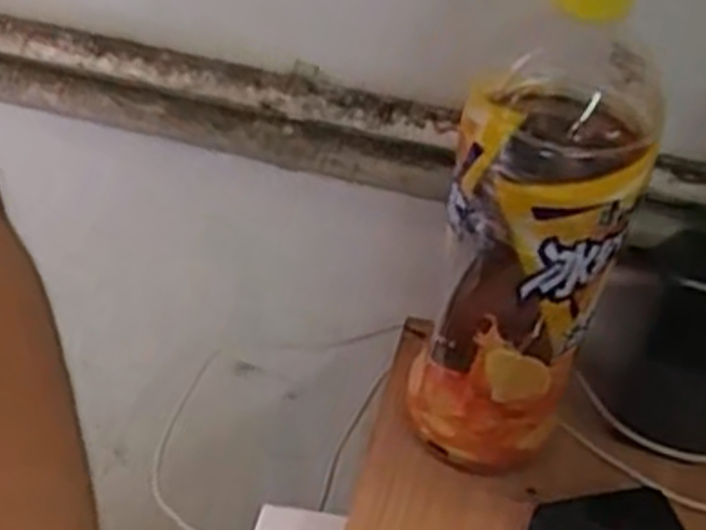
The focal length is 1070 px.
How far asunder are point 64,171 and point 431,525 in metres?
0.300

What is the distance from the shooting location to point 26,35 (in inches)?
23.78

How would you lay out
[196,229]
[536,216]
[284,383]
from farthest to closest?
[284,383] → [196,229] → [536,216]

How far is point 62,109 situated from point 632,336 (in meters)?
0.363

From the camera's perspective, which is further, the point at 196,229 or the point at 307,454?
the point at 307,454

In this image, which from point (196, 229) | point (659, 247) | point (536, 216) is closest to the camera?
point (536, 216)

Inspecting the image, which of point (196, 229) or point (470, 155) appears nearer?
point (470, 155)

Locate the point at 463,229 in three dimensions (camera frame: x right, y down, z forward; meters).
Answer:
(0.052, -0.016, 0.503)

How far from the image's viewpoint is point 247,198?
630 mm

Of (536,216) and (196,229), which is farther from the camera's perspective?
(196,229)

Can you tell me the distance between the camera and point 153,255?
68.1cm

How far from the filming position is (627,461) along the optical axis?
0.607 meters

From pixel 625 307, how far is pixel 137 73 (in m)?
0.311

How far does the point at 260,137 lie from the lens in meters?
0.601

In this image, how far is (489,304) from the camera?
520 millimetres

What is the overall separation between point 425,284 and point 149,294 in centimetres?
18.3

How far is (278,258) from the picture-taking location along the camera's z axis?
66.0 centimetres

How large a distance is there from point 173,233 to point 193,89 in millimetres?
107

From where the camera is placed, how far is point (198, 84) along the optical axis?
59.0 cm

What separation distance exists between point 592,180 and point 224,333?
1.065 ft

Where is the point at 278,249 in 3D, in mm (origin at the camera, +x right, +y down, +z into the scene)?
(-45, -9, 654)

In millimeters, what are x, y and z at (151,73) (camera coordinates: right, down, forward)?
(-110, -104, 595)

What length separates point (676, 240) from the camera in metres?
0.585
